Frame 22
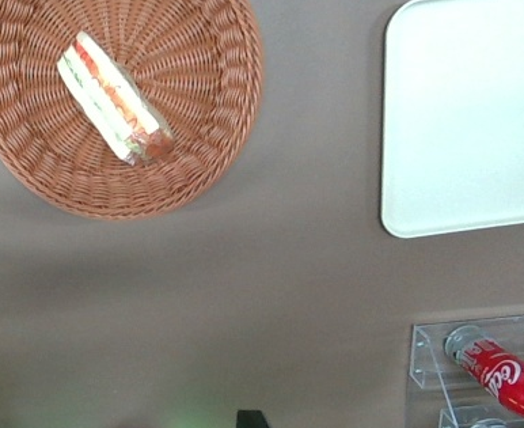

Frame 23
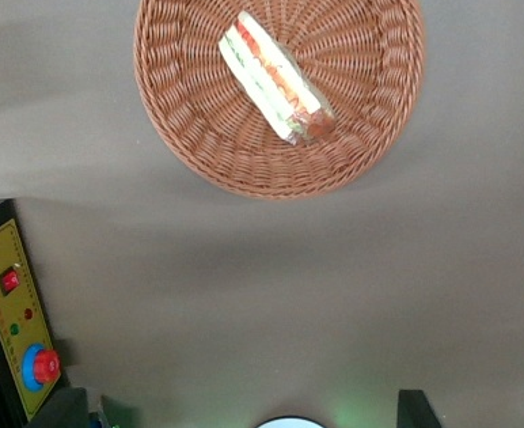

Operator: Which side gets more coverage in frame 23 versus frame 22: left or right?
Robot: Left
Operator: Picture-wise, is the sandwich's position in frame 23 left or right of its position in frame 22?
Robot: Right
